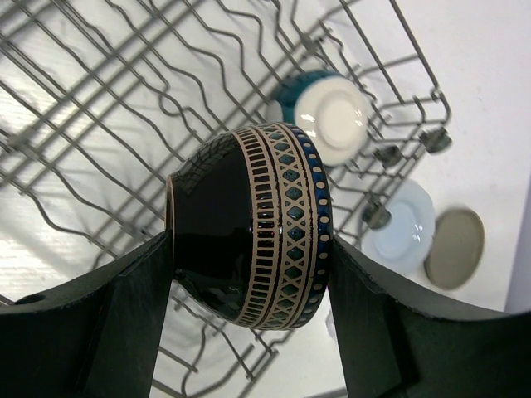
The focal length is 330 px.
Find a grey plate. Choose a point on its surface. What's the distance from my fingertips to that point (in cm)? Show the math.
Where the fingertips would meet: pixel (251, 239), depth ≈ 14.9 cm
Grey plate: pixel (450, 264), depth ≈ 56.0 cm
Ahead = object depth − fingertip depth = 56.0 − 14.9 = 41.1 cm
Right of the fingertips ≈ 33.0 cm
Down from the fingertips ≈ 9.3 cm
Straight-line distance = √(ahead² + right² + down²) = √(41.1² + 33.0² + 9.3²) = 53.5 cm
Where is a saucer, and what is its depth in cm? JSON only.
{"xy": [401, 245], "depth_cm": 49.2}
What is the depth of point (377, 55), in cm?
43.0
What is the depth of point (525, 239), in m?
0.69
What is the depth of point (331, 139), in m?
0.33
